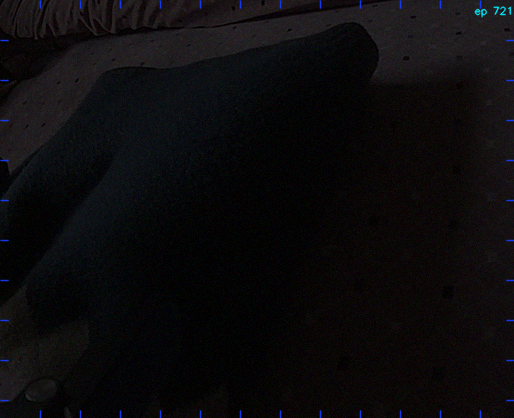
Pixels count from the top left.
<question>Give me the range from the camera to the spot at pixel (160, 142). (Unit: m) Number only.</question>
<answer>0.282</answer>
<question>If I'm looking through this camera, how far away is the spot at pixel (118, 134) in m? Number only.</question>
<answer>0.321</answer>
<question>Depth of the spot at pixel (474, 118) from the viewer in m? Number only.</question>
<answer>0.322</answer>
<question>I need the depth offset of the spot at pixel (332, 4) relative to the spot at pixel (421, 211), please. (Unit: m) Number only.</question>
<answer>0.258</answer>
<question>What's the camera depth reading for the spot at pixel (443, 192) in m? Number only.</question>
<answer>0.288</answer>
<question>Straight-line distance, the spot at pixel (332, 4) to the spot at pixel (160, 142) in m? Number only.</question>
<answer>0.377</answer>
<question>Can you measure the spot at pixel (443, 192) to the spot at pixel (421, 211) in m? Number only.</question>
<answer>0.022</answer>
